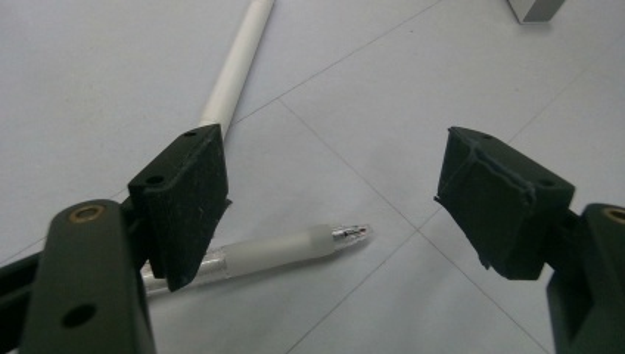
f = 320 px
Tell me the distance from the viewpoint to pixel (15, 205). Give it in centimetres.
13.2

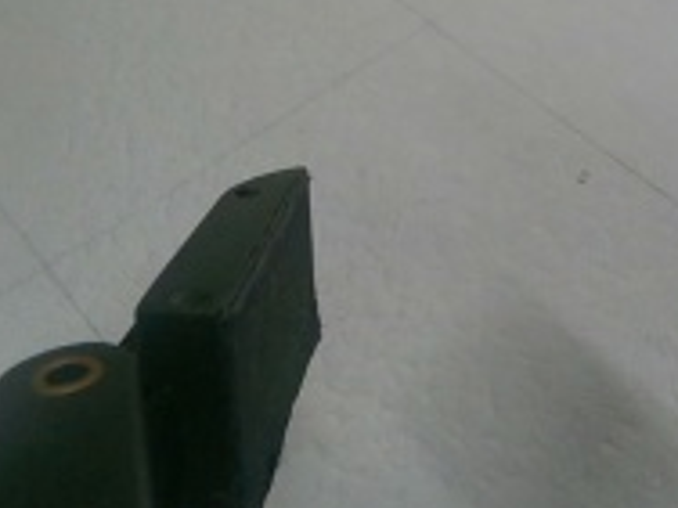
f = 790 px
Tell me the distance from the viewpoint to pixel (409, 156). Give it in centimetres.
15.3

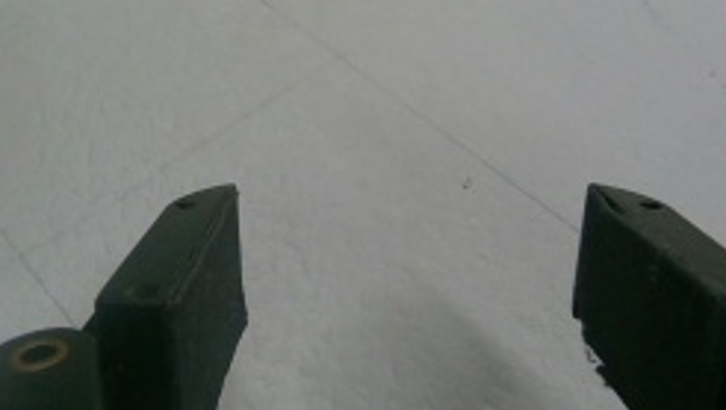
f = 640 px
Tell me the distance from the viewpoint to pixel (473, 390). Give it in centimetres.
12.3

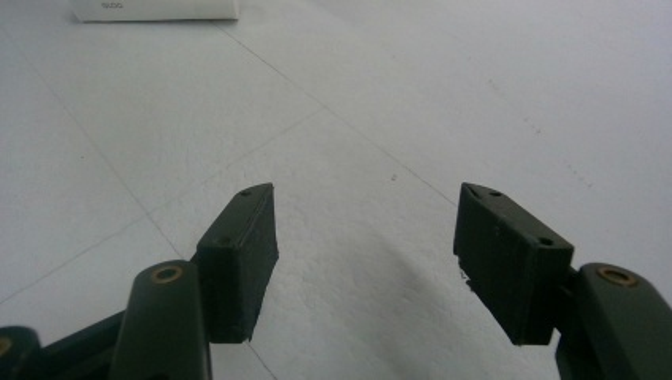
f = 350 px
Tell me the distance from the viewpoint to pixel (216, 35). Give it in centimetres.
19.9

